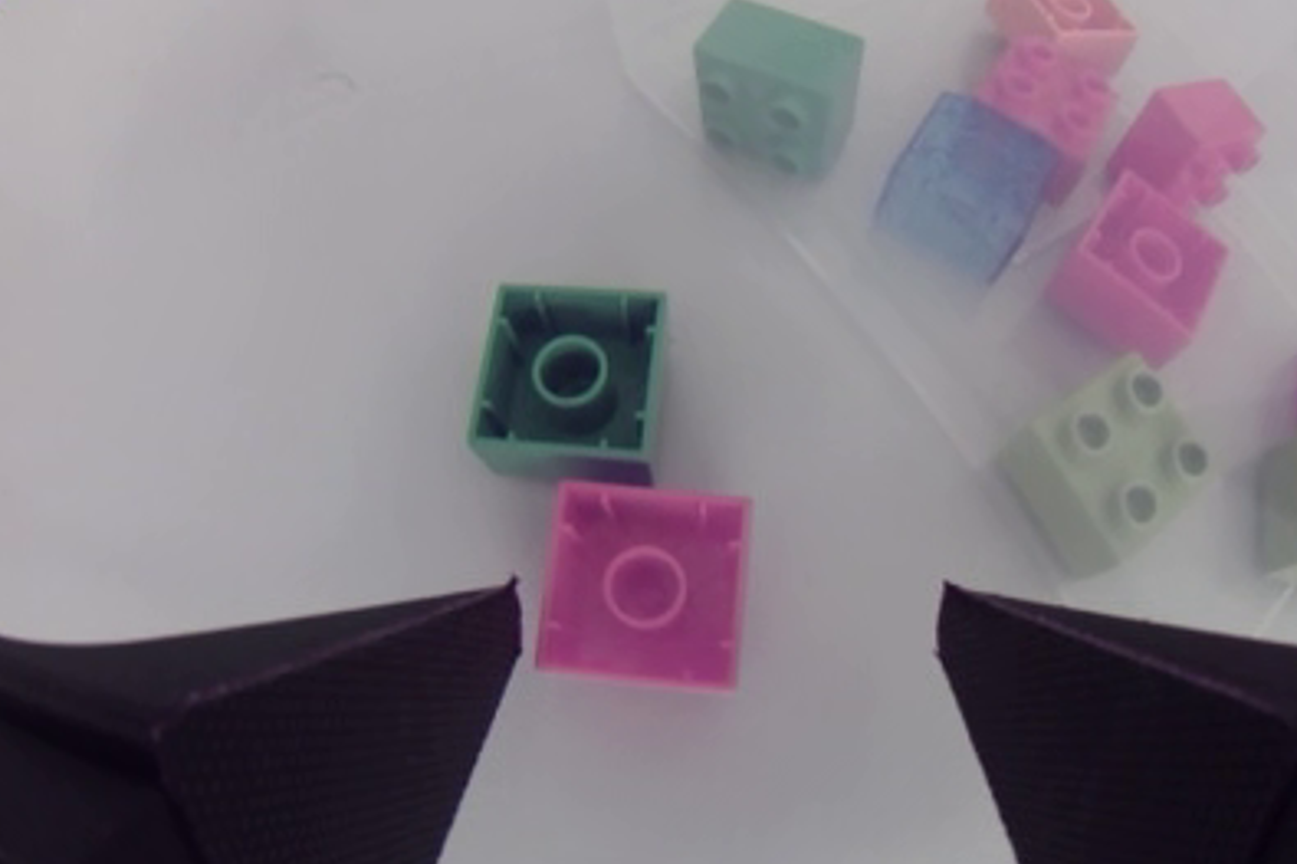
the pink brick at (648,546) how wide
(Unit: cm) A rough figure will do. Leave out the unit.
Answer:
3
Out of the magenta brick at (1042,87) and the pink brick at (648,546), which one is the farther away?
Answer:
magenta brick
